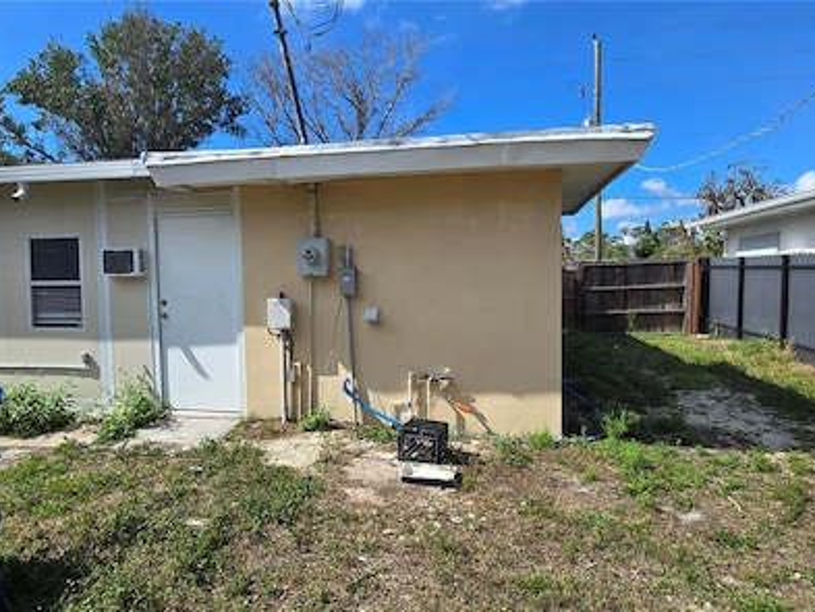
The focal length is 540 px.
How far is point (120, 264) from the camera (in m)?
4.85
